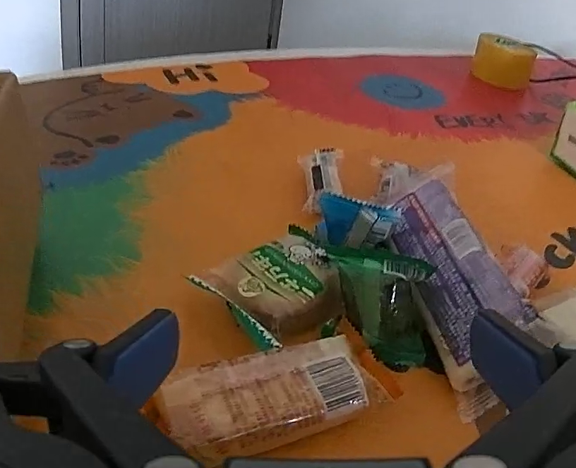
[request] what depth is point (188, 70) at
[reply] 0.509 metres
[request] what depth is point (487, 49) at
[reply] 0.579 metres
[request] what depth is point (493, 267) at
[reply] 0.242 metres
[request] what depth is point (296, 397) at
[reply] 0.200 metres
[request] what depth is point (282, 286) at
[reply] 0.252 metres
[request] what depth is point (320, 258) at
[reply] 0.272 metres
